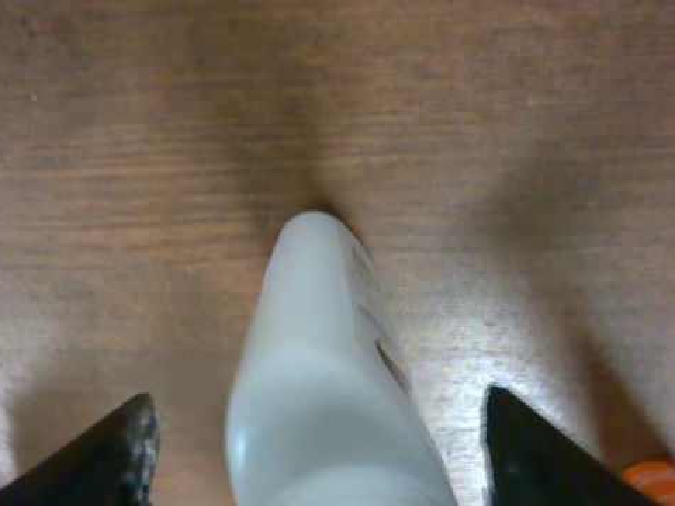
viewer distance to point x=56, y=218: 5.9 in.
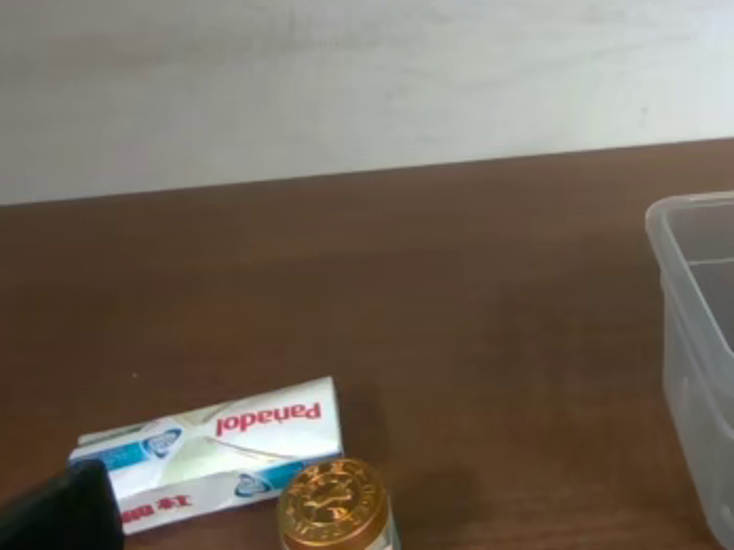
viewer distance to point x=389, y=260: 19.3 in.
